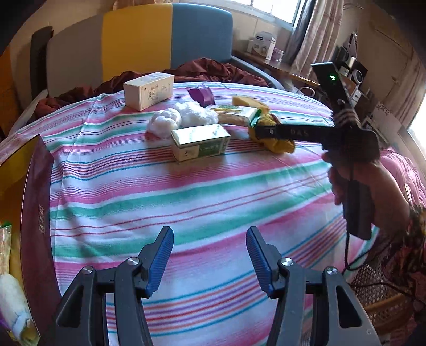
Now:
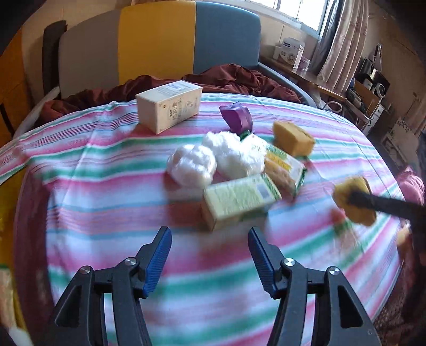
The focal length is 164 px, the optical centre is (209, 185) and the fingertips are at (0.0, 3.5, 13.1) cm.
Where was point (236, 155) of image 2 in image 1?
[195, 113]
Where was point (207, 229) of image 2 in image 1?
[175, 161]
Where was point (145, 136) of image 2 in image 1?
[131, 112]
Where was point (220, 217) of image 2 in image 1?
[183, 144]
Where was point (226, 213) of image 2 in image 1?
[187, 142]
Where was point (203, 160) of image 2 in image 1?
[170, 115]
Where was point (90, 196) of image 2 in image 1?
[89, 153]
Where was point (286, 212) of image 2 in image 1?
[242, 153]
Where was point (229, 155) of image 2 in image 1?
[190, 113]
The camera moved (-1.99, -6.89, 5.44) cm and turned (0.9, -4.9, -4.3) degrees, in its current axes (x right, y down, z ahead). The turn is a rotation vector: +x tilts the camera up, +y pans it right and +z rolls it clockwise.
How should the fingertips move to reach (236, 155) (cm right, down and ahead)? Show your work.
Match in image 1: (195, 113)
Lens distortion: too large to triangulate
Depth by eye ~ 16.6 cm
Right of the camera ~ 2.8 cm
Down from the camera ~ -3.2 cm
From the fingertips = (right, down, depth) - fingertips = (2.8, -3.2, 16.6) - (0.0, 3.5, 13.1) = (2.8, -6.7, 3.5) cm
Between the fingers? no
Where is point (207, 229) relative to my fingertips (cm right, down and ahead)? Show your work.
Match in image 1: (175, 161)
Lens distortion: small
With the camera's turn undone = (175, 161) rotated by (-0.9, 4.9, 4.3) degrees = (191, 162)
Parallax in y = 162 - 229 = -67 px
Pixels from centre = 162 - 185 = -23 px
Depth = (focal length * move down - pixels from centre * move ahead) / parallax = (164 * (-6.89) - (-23) * 5.44) / (-67) = (-1129.96 - (-125.12)) / (-67) = -1004.84 / (-67) = 15.0 cm
Right of the camera = (x - centre x) * depth / focal length = (207 - 209) * 15.0 / 164 = -0.2 cm
Down from the camera = (y - centre y) * depth / focal length = (229 - 185) * 15.0 / 164 = 4.0 cm
From the fingertips = (right, down, depth) - fingertips = (-0.2, 4.0, 15.0) - (0.0, 3.5, 13.1) = (-0.2, 0.5, 1.9) cm
Between the fingers? no
